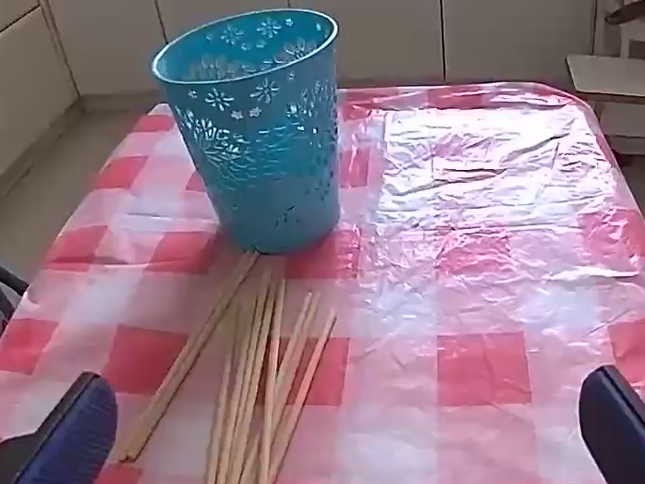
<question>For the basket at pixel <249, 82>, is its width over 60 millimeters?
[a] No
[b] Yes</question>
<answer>[b] Yes</answer>
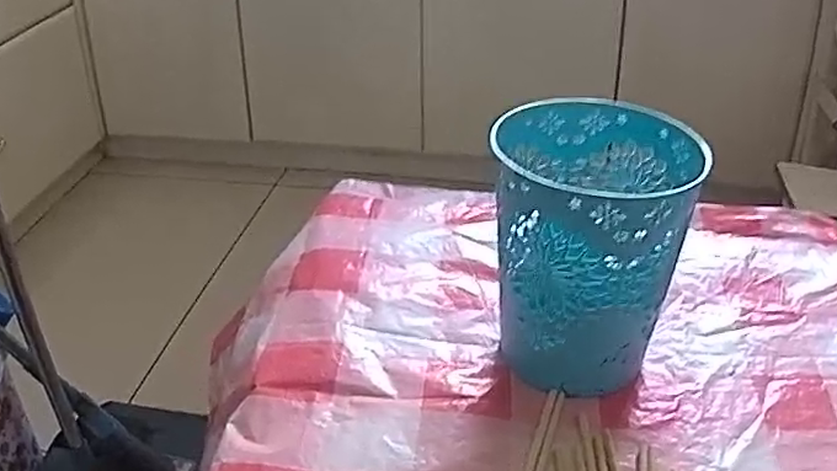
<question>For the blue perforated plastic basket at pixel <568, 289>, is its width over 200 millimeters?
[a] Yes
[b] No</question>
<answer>[b] No</answer>
